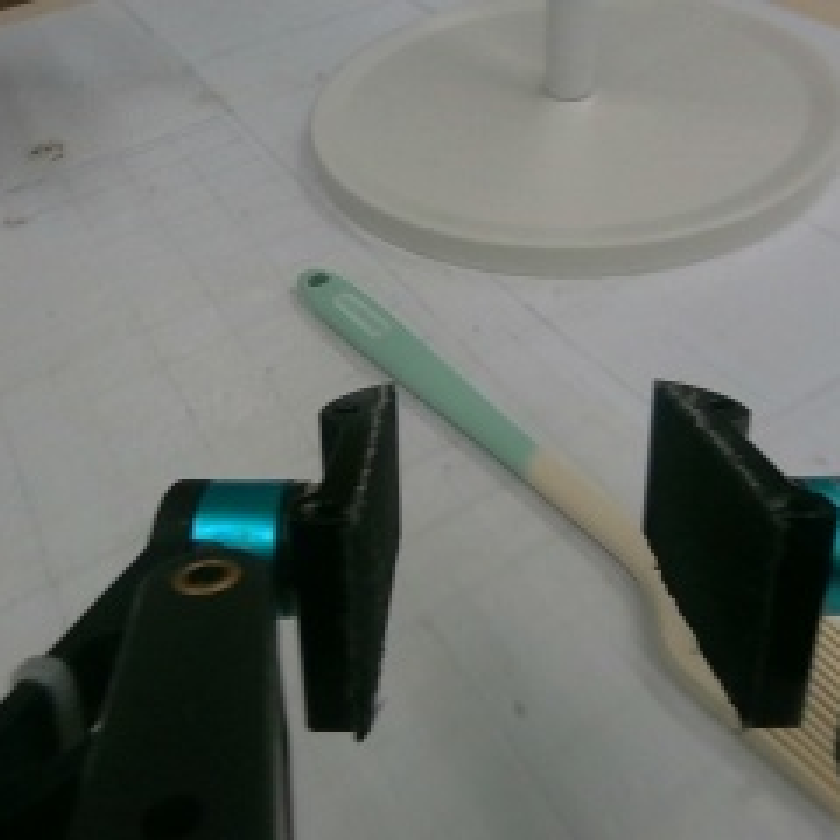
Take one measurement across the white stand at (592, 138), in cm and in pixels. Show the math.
True span ≈ 19.2 cm
Edges: (313, 138), (838, 138)
Apparent span = 838 - 313 = 525 px
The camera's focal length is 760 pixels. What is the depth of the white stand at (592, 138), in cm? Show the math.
Distance from the camera = focal length × true span / apparent span = 760 × 19.2 / 525 = 27.8 cm
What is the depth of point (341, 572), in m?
0.075
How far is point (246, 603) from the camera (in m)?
0.065
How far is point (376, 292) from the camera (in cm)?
24.7
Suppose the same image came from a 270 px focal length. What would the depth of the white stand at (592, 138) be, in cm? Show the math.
Distance from the camera = focal length × true span / apparent span = 270 × 19.2 / 525 = 9.9 cm
